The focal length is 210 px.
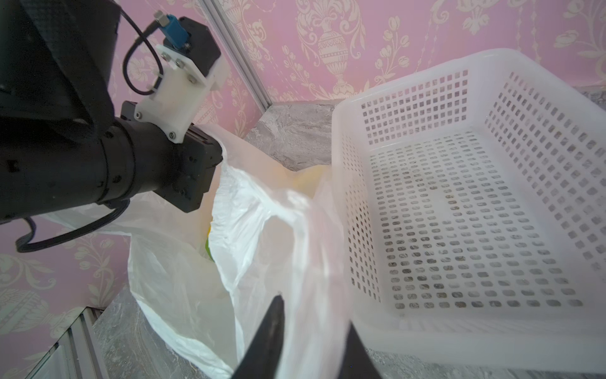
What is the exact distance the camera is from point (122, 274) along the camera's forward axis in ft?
1.79

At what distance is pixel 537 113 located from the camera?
248 millimetres

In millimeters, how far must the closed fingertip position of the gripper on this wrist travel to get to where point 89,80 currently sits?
152

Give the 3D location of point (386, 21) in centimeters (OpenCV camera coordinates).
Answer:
(16.3, -30.5, 42.6)

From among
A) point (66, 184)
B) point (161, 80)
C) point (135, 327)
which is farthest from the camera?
point (135, 327)

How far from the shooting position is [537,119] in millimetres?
249

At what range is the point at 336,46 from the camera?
1.692 ft

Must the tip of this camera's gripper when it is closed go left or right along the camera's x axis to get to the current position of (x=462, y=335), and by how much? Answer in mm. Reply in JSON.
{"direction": "right", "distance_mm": 114}

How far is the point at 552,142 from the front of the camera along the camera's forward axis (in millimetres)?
231

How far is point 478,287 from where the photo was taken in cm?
24.2

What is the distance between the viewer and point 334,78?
1.922 feet

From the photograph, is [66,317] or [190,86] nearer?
[190,86]

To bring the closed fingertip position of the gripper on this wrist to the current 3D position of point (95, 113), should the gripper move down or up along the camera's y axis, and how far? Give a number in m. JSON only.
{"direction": "up", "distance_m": 0.088}

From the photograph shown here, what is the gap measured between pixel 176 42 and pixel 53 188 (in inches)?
4.87

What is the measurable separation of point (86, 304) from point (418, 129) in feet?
2.67

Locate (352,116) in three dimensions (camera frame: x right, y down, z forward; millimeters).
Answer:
(86, -115, 385)

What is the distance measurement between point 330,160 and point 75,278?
0.63m

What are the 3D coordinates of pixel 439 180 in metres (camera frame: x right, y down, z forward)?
(0.211, -0.006, 0.333)

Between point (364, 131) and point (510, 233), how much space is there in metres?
0.25

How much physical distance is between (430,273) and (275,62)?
64.1cm

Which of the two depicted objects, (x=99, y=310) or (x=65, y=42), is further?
(x=99, y=310)

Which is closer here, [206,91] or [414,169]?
[206,91]

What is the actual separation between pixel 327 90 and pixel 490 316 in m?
0.58

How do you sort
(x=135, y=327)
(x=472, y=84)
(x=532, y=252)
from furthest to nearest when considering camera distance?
(x=135, y=327), (x=472, y=84), (x=532, y=252)

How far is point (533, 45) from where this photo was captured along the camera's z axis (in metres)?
0.35

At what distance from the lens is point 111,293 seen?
0.53 metres

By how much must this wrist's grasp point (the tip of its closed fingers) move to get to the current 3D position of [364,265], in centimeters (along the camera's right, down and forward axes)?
(7.5, 4.4, 17.0)
